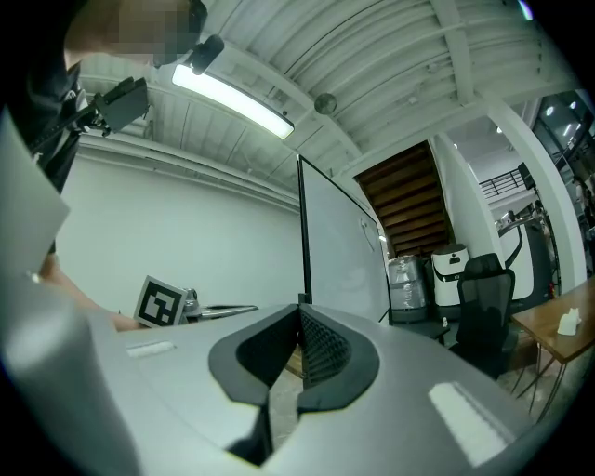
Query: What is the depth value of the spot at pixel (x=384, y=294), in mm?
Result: 1005 millimetres.
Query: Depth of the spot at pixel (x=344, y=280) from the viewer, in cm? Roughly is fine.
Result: 58 centimetres.
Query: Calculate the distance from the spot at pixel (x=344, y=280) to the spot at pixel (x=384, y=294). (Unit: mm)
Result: 720 millimetres.
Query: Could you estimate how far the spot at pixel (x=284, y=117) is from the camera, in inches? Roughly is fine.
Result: 43 inches.
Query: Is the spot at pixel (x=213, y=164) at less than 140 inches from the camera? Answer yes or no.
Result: Yes.
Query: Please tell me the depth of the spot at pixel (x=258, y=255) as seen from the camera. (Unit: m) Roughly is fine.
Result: 2.22 metres.
